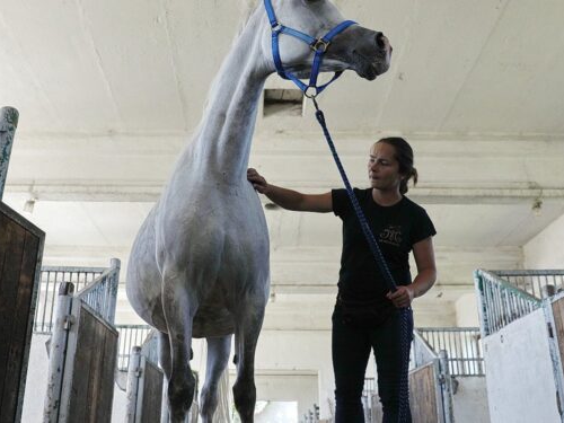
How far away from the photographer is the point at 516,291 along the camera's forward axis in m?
4.39

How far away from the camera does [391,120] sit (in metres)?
6.23

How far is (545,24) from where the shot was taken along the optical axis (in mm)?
4834

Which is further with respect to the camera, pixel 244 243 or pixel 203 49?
pixel 203 49

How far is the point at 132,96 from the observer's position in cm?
584

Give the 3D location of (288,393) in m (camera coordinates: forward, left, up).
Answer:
(17.62, -0.19, -5.43)

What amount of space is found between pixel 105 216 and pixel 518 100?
240 inches

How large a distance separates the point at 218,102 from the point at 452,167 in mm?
5000

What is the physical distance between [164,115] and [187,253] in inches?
183

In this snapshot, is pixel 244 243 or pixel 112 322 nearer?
pixel 244 243

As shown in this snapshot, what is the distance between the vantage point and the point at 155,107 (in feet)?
19.8

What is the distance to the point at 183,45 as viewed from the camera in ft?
16.9

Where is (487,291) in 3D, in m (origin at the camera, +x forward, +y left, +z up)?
(4.89, -1.72, -0.67)

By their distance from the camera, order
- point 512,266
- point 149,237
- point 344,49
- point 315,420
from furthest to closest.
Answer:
1. point 512,266
2. point 315,420
3. point 149,237
4. point 344,49

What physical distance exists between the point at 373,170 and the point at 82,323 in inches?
98.9

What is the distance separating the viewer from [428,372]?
5885 millimetres

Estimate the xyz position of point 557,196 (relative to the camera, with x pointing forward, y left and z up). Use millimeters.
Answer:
(6376, -3004, 160)

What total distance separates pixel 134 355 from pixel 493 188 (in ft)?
13.4

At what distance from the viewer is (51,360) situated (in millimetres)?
3521

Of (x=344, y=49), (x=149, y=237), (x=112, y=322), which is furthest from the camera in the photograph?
(x=112, y=322)

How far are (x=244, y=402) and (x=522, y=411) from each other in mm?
3078

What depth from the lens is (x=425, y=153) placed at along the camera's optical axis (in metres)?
6.43
